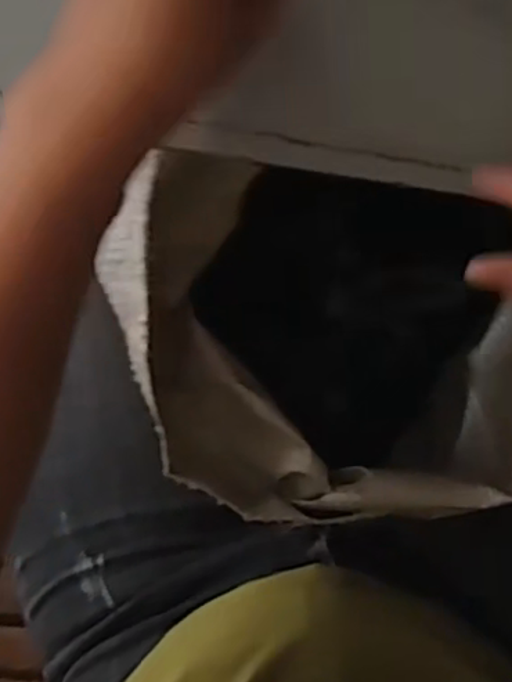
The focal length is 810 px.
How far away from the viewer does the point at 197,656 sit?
437mm

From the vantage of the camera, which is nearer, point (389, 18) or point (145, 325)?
point (389, 18)

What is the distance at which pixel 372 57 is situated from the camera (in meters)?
0.374

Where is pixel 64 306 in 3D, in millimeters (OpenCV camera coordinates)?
(-71, -13, 322)

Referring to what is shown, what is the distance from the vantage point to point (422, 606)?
456 mm

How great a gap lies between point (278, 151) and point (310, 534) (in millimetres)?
243

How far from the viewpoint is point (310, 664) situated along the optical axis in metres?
0.405

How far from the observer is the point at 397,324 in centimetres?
55.2

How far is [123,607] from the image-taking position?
501 millimetres

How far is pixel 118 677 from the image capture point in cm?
48.6

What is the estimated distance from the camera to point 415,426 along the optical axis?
1.798 ft

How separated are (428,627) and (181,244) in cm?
24.8

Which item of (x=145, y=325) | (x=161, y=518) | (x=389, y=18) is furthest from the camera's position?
(x=161, y=518)

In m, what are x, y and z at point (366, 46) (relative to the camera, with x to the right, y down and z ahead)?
(0.052, -0.138, 0.371)

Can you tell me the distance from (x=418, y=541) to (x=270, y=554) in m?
0.111

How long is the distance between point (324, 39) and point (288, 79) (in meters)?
0.025

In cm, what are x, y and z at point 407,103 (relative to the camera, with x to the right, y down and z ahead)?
(7.4, -11.5, 38.0)

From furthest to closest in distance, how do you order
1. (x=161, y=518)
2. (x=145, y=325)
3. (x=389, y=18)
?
(x=161, y=518)
(x=145, y=325)
(x=389, y=18)

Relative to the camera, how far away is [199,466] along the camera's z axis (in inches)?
17.72

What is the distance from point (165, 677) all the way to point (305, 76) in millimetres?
315

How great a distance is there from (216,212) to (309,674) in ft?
0.783

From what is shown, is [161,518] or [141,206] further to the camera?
[161,518]
